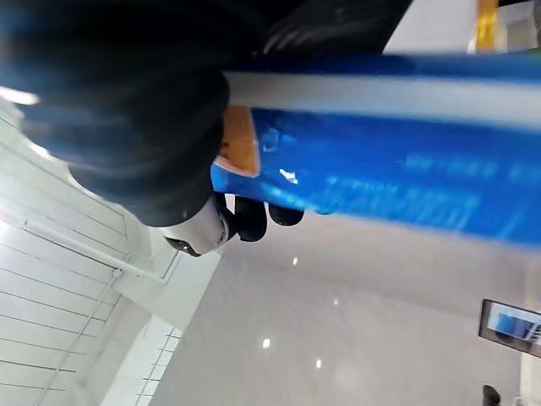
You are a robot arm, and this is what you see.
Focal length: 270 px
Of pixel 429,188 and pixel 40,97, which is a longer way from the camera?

pixel 429,188

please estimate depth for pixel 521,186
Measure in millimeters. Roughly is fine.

61

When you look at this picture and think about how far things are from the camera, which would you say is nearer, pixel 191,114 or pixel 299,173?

pixel 191,114

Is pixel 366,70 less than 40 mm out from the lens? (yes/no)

No.

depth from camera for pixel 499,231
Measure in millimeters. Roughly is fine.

73

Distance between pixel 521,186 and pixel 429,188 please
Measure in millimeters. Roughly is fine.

18

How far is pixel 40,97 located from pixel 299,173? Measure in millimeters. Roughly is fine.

67

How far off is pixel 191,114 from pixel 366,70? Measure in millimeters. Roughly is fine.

42

